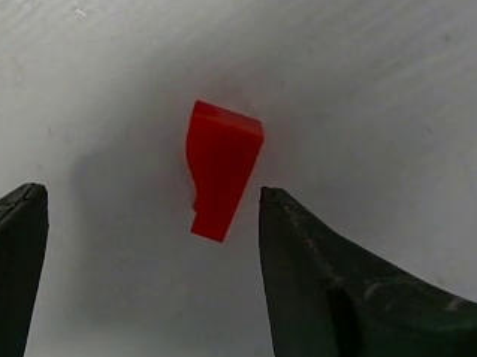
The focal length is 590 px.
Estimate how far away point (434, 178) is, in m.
0.165
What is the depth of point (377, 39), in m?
0.155
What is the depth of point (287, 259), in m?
0.108
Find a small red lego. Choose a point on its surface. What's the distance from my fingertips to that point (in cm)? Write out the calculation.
Where the fingertips would meet: at (150, 200), depth ≈ 14.9 cm
Small red lego: at (223, 144), depth ≈ 15.2 cm
Ahead = object depth − fingertip depth = 15.2 − 14.9 = 0.3 cm
Right of the fingertips ≈ 1.9 cm
Down from the fingertips ≈ -1.4 cm
Total distance = √(ahead² + right² + down²) = √(0.3² + 1.9² + (-1.4)²) = 2.4 cm
